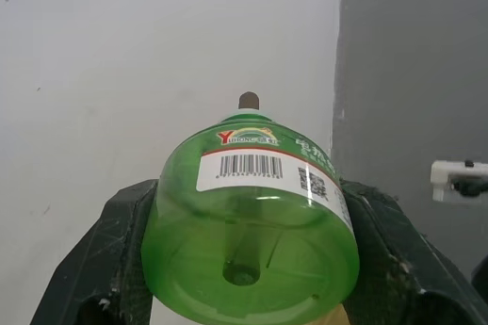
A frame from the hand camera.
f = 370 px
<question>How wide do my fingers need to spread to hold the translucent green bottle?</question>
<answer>1.8 inches</answer>
